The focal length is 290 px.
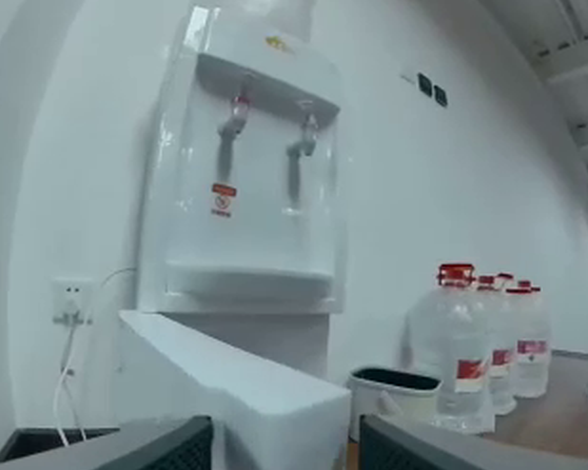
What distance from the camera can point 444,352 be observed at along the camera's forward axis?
0.74 m

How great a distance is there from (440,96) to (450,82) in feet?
0.61

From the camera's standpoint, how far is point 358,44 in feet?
3.38

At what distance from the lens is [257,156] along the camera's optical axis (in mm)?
414

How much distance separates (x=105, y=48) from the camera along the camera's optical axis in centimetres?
57.9

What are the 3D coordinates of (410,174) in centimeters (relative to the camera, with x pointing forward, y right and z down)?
(104.5, 42.9, -23.5)

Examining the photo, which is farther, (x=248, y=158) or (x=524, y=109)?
(x=524, y=109)

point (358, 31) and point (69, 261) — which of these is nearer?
point (69, 261)

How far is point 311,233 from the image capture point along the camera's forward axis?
44.2cm

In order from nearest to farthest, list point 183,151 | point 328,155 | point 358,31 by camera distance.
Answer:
1. point 183,151
2. point 328,155
3. point 358,31

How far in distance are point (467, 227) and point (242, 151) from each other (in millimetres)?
1178

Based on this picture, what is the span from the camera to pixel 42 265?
0.46 metres

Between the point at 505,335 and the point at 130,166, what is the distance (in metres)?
1.26

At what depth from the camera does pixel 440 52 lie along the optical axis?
136.8cm

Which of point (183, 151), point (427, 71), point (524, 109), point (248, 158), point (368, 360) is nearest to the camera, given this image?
point (183, 151)

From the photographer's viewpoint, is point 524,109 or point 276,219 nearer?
point 276,219

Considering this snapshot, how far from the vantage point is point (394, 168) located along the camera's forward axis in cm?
100.6

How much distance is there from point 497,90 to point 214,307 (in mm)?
2328

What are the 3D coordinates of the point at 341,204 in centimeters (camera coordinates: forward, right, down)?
(46.2, 7.6, -5.0)

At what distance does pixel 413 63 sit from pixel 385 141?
1.770 ft

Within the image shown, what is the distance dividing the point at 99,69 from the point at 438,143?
122.8 cm

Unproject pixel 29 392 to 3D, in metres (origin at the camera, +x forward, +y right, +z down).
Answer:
(0.396, -0.545, 0.298)

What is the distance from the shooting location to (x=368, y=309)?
2.796 feet
